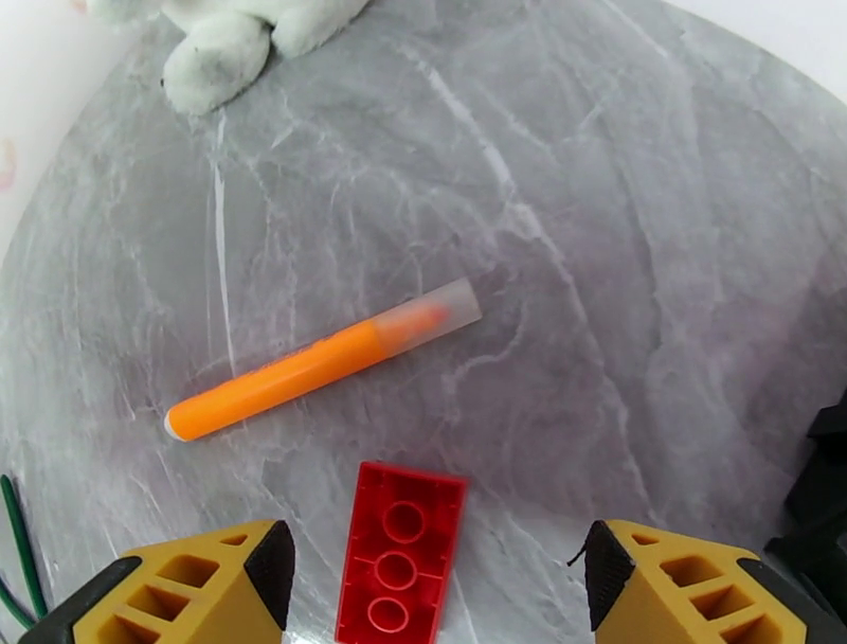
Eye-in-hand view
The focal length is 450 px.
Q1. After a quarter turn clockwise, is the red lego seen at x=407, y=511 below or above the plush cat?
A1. below

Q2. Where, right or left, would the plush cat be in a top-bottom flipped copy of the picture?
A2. left

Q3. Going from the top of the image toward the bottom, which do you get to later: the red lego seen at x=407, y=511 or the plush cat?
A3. the red lego

